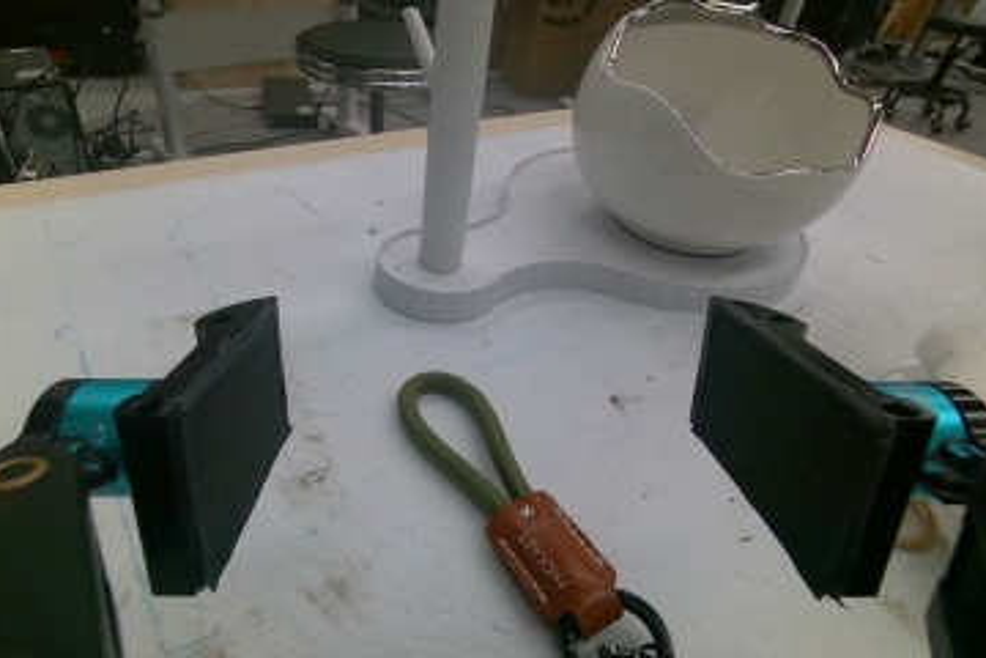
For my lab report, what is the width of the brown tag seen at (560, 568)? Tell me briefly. Maybe 2.3 centimetres.
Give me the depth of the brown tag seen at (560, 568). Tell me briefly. Roughly 16.1 centimetres from the viewpoint.
